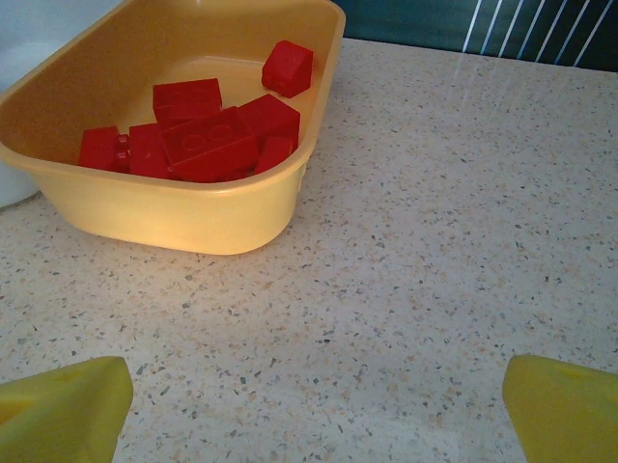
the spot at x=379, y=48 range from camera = 391 millimeters
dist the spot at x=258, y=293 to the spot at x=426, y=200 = 127 millimeters
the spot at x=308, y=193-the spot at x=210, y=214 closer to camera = the spot at x=210, y=214
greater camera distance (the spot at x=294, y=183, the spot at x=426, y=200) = the spot at x=426, y=200
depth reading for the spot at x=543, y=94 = 341 millimeters
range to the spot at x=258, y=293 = 201 millimeters
